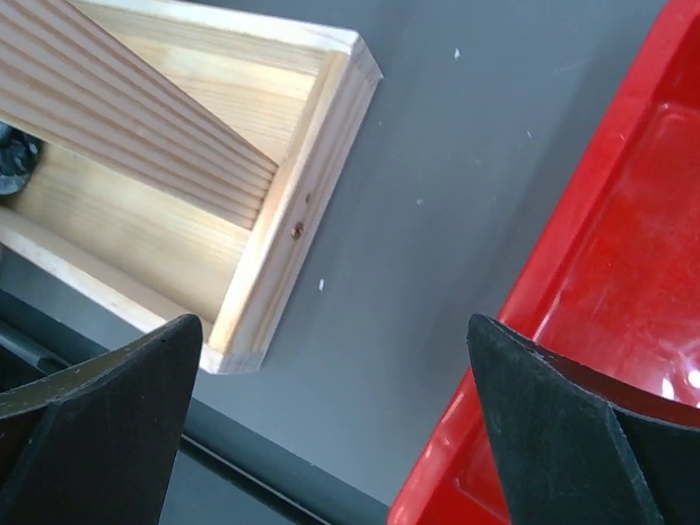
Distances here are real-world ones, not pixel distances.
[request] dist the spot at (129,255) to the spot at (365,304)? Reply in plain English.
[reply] Around 22.1 centimetres, point to point.
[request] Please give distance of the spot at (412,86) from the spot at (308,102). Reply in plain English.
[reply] Just about 8.1 centimetres.
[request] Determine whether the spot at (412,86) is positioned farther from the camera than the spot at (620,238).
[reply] Yep
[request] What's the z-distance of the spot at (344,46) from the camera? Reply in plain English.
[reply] Estimated at 27.8 centimetres.
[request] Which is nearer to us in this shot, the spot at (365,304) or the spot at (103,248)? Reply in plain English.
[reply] That's the spot at (365,304).
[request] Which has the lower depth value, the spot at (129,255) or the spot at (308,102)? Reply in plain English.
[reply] It's the spot at (308,102).
